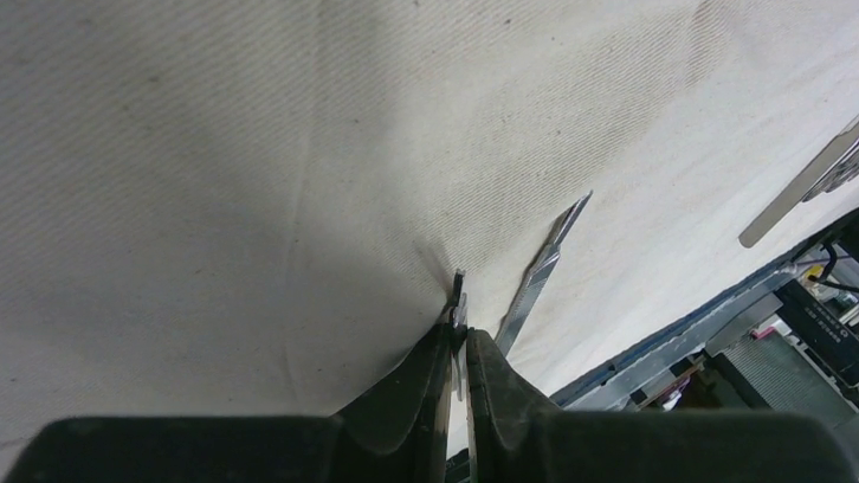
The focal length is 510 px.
Camera view: the cloth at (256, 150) left or right of the gripper? Tell me briefly.
Left for the cloth.

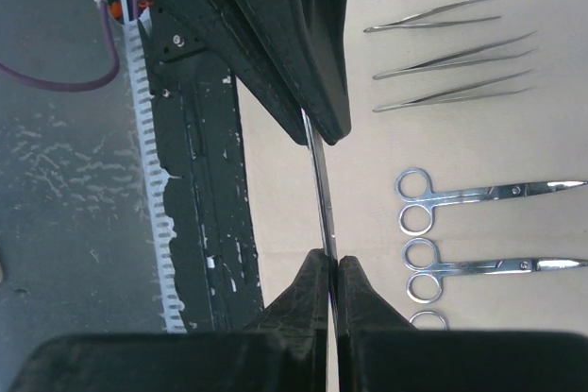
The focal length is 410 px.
Camera view: the long thin tweezers at (402, 25) left or right of the gripper? Tell me briefly.
Right for the long thin tweezers at (402, 25).

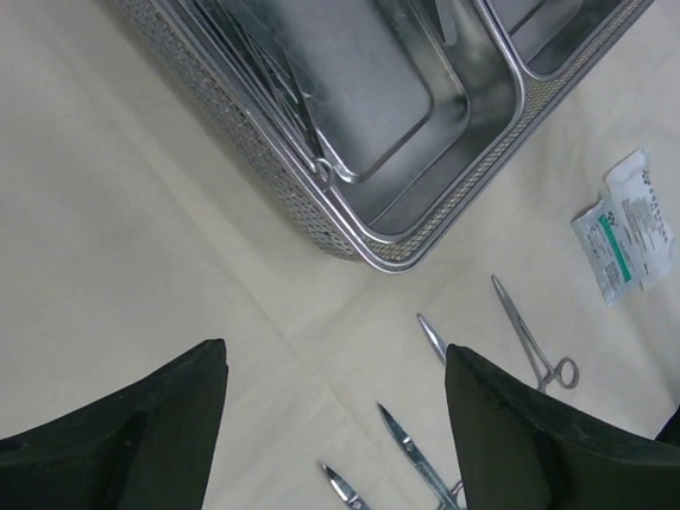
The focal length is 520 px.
Camera view: the beige cloth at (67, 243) left or right of the gripper? Tell me briefly.
Left for the beige cloth.

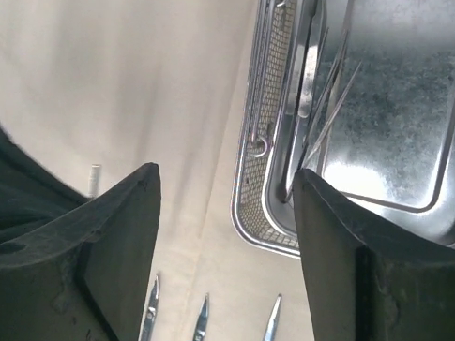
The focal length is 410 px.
Camera view: the slim straight steel handle at (259, 140) left or right of the gripper? Tell me briefly.
Right for the slim straight steel handle at (259, 140).

